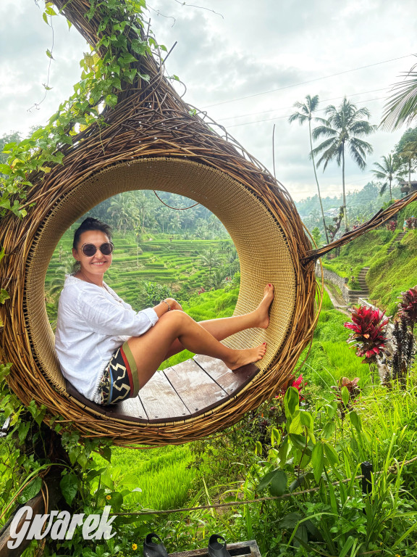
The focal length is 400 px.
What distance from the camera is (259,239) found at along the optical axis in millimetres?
1869

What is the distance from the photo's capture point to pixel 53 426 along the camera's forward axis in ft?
4.54

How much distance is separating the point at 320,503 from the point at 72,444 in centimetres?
93

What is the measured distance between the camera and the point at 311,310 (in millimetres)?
1642

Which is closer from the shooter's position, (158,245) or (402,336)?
(402,336)

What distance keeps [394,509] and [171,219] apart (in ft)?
66.5

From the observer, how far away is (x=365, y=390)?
387cm

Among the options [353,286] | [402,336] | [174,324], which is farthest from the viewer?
[353,286]

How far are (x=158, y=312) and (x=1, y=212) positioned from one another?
2.26 ft

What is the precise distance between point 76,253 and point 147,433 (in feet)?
2.60

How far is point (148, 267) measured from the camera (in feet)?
50.7

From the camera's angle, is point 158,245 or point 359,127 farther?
point 359,127

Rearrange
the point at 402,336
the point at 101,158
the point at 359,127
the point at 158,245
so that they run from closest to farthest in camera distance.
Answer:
the point at 101,158 < the point at 402,336 < the point at 158,245 < the point at 359,127

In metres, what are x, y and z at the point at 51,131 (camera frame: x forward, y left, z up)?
(1.37, 0.54, 0.50)

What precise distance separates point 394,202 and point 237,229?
2.61 feet

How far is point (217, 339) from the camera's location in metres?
2.03

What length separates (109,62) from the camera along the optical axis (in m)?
1.41

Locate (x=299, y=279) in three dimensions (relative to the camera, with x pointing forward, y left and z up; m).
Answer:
(1.64, -0.37, 0.00)

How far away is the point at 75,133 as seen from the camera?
145cm

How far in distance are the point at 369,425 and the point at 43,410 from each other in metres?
1.90

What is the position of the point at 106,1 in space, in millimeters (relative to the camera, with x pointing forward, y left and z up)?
(1369, 351, 948)

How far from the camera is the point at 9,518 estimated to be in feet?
4.55

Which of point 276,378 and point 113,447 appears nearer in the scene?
point 276,378
